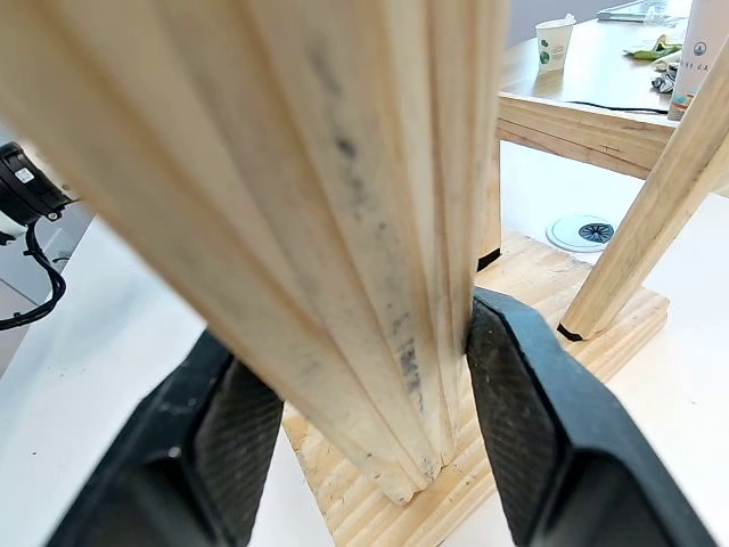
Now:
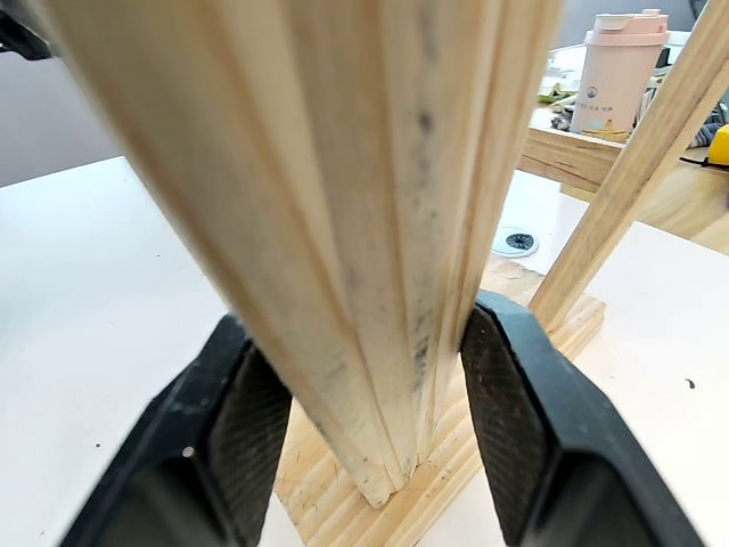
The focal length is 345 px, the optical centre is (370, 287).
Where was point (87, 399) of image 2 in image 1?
hidden
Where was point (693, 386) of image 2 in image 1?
out of view
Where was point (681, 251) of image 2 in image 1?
out of view
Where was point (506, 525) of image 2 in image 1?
on the gripper
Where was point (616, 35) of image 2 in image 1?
out of view
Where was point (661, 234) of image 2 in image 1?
out of view
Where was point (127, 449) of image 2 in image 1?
on the gripper
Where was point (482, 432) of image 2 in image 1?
on the gripper
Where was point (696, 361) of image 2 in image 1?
out of view
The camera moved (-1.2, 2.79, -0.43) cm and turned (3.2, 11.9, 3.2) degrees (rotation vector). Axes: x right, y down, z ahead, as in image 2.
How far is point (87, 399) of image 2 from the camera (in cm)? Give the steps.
Same point in image 1: hidden, so can't triangulate
Depth ≈ 25.1 cm
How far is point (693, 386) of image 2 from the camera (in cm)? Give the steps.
Same point in image 1: out of view, so can't triangulate
Depth ≈ 20.0 cm
